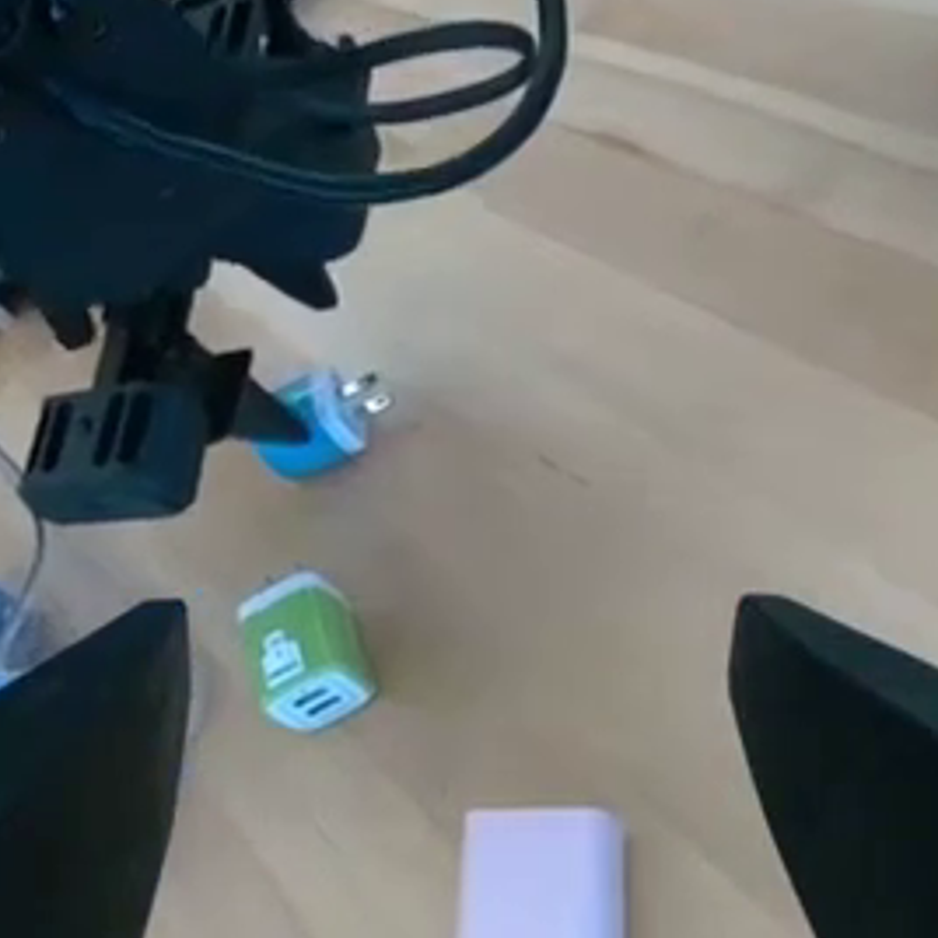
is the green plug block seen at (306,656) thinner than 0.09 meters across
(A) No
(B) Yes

(B)

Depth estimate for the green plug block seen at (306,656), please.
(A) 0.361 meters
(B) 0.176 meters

(A)

